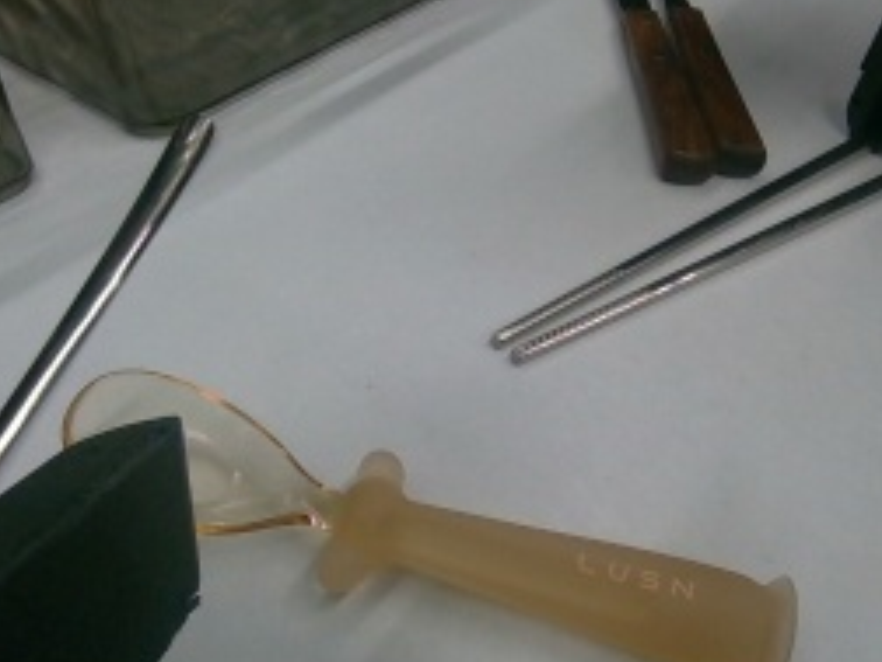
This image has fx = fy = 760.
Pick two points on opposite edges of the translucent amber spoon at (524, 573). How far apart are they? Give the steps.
Real span ≈ 14.1 cm
Endpoints: (64, 422), (786, 660)
Apparent span = √((786 - 64)² + (660 - 422)²) = 760 px
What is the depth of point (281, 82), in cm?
23.8
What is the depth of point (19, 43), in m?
0.217
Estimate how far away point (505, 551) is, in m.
0.131
